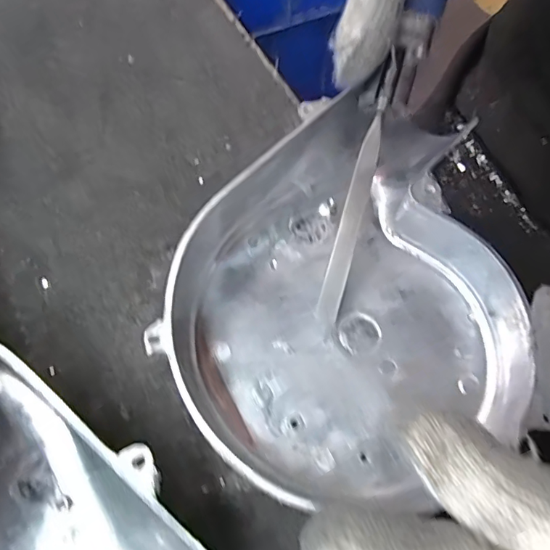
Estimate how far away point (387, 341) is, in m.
0.193
